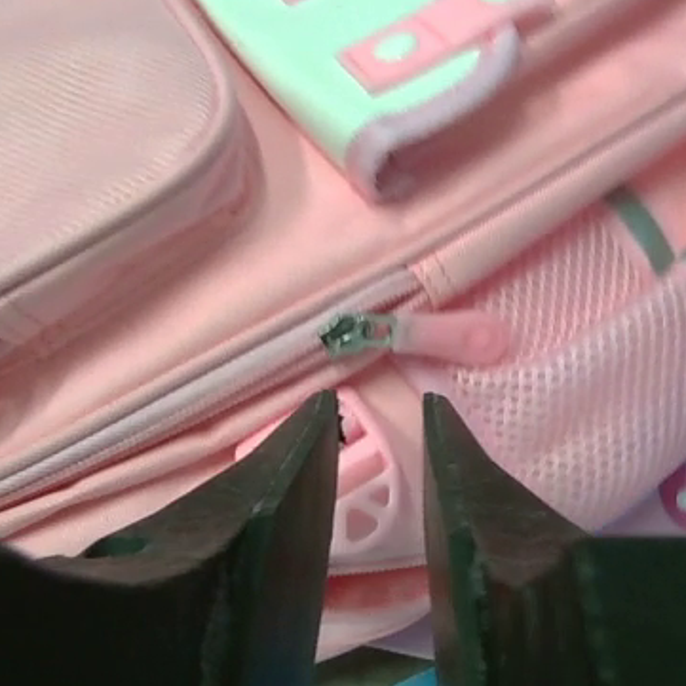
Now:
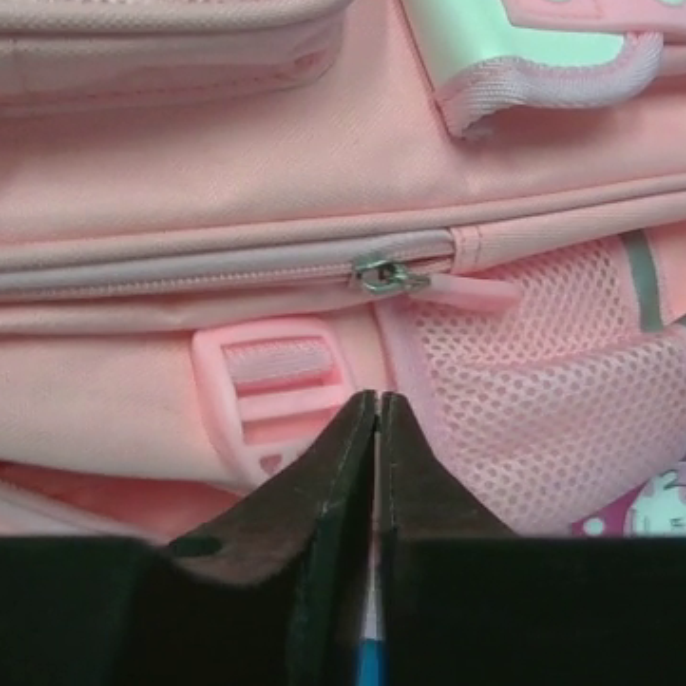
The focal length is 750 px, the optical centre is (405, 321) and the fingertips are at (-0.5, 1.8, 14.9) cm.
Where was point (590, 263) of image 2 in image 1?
[582, 236]
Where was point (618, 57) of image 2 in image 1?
[477, 67]
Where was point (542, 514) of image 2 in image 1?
[612, 486]
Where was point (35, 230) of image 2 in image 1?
[79, 409]
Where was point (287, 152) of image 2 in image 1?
[249, 273]
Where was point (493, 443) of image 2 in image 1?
[539, 437]
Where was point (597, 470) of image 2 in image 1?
[653, 427]
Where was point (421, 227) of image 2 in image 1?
[378, 277]
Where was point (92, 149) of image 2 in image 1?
[115, 340]
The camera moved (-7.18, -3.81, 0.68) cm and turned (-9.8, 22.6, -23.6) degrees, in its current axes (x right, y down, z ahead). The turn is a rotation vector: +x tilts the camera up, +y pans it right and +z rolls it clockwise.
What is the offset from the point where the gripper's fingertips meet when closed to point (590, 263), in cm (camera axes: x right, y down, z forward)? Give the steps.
In image 1: (582, 236)
Lens distortion: small
With the camera's turn undone = (582, 236) rotated by (9.8, -22.6, 23.6) degrees = (337, 126)
Shift in x = 337 − 590 = -253 px
Pixels from centre = 337 − 405 = -68 px
Depth = (focal length × move right − pixels from centre × move ahead) ÷ shift = (750 × (-7.18) − (-68) × 0.68) ÷ (-253) = (-5385 − (-46.24)) ÷ (-253) = -5338.76 ÷ (-253) = 21.1 cm
Right of the camera = (x − centre x) × depth ÷ focal length = (590 − 405) × 21.1 ÷ 750 = 5.2 cm
Down from the camera = (y − centre y) × depth ÷ focal length = (263 − 321) × 21.1 ÷ 750 = -1.6 cm
From the fingertips = (right, down, depth) − fingertips = (5.2, -1.6, 21.1) − (-0.5, 1.8, 14.9) = (5.7, -3.4, 6.2) cm
Would the fingertips close on that exact spot? no
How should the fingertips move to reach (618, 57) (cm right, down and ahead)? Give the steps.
In image 1: (477, 67)
Lens distortion: small
With the camera's turn undone = (477, 67) rotated by (9.8, -22.6, 23.6) degrees = (312, -96)
Shift in x = 312 − 618 = -306 px
Pixels from centre = 312 − 405 = -93 px
Depth = (focal length × move right − pixels from centre × move ahead) ÷ shift = (750 × (-7.18) − (-93) × 0.68) ÷ (-306) = (-5385 − (-63.24)) ÷ (-306) = -5321.76 ÷ (-306) = 17.4 cm
Right of the camera = (x − centre x) × depth ÷ focal length = (618 − 405) × 17.4 ÷ 750 = 4.9 cm
Down from the camera = (y − centre y) × depth ÷ focal length = (57 − 321) × 17.4 ÷ 750 = -6.1 cm
From the fingertips = (right, down, depth) − fingertips = (4.9, -6.1, 17.4) − (-0.5, 1.8, 14.9) = (5.4, -7.9, 2.5) cm
Would the fingertips close on that exact spot? no
